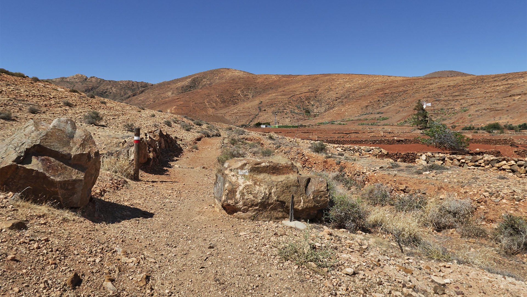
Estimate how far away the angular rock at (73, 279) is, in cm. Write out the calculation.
Edge pixels: (66, 286), (79, 275)
Real size ≈ 17.0 cm
Size in the image = √((79 − 66)² + (286 − 275)²) = 17 px
Focal length ≈ 250 px
Depth = focal length × real size / size in the image = 250 × 17.0 / 17 = 250.0 cm
